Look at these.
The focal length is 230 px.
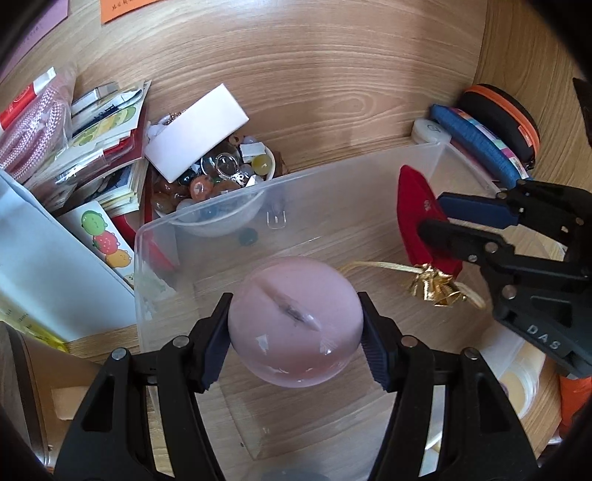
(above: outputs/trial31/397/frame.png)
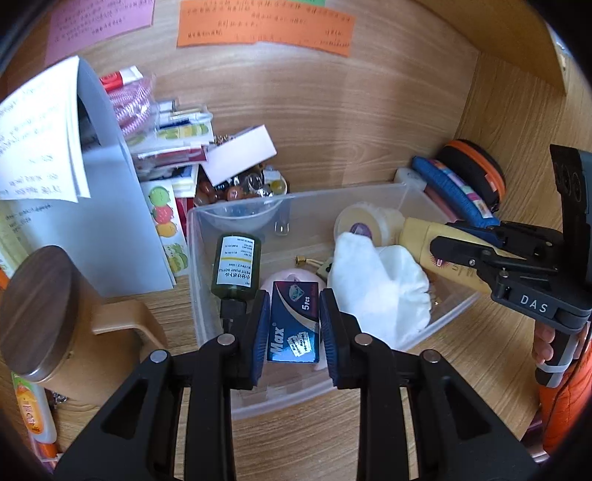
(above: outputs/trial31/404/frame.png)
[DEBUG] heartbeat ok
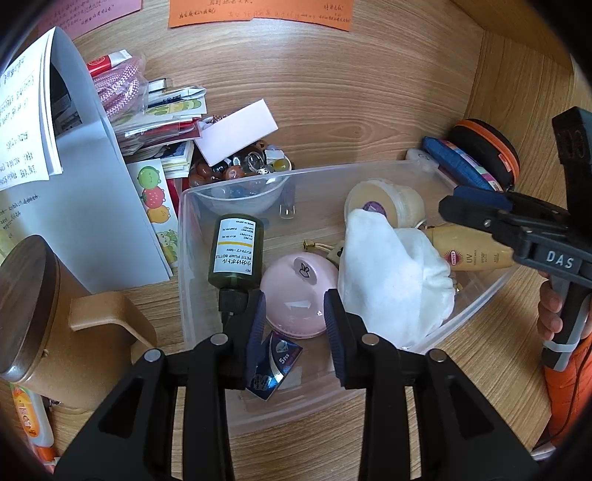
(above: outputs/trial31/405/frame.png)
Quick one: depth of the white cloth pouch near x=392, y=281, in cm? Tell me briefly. Depth: 12.3 cm.
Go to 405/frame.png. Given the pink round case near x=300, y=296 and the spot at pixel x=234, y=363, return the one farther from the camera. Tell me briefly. the pink round case near x=300, y=296
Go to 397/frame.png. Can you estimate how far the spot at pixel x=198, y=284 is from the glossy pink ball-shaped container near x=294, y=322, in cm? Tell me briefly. About 12.2 cm, straight-line.
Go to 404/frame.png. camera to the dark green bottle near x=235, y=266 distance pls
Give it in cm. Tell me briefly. About 17.7 cm from the camera.
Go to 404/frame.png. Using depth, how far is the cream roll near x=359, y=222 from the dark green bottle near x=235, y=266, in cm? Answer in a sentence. The distance is about 12.3 cm.
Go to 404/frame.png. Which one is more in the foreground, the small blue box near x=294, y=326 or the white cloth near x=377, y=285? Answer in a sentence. The small blue box is closer to the camera.
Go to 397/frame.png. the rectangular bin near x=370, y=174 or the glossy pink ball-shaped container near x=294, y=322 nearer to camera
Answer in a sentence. The glossy pink ball-shaped container is nearer the lens.
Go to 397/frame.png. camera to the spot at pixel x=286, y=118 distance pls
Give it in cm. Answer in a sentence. It's about 22.0 cm away.
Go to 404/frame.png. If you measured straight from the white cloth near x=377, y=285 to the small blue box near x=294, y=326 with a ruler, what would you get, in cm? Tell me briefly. 6.9 cm or so.
